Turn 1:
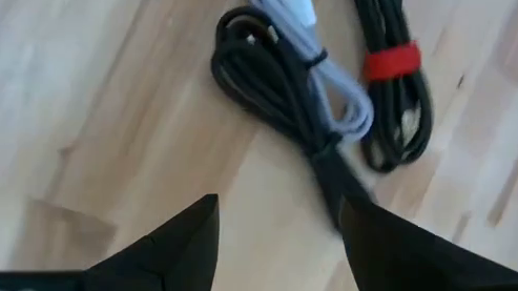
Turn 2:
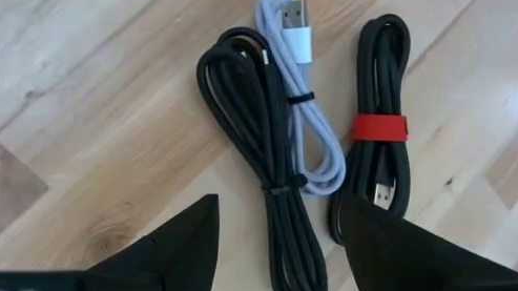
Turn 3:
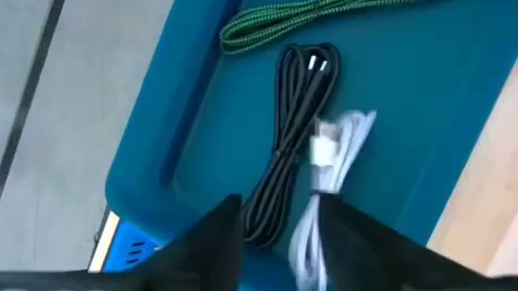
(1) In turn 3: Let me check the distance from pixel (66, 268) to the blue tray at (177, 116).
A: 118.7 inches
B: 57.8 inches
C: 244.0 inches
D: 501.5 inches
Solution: B: 57.8 inches
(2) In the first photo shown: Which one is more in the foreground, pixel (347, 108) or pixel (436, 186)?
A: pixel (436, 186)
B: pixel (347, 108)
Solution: B: pixel (347, 108)
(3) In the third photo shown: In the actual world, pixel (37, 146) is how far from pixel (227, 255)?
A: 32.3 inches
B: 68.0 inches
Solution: B: 68.0 inches
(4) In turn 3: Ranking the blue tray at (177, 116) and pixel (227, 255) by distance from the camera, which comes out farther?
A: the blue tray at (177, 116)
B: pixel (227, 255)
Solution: A: the blue tray at (177, 116)
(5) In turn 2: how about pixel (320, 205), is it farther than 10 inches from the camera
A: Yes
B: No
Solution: B: No
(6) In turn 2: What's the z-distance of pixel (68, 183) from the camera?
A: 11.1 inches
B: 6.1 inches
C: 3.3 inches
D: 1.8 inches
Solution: B: 6.1 inches
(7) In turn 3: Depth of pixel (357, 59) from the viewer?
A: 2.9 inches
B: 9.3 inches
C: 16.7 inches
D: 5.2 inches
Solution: B: 9.3 inches
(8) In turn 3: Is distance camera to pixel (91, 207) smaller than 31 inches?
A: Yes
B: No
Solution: B: No
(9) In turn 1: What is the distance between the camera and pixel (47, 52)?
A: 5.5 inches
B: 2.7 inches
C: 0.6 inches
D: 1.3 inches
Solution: A: 5.5 inches
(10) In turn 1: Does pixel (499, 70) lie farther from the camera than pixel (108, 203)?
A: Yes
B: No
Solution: A: Yes
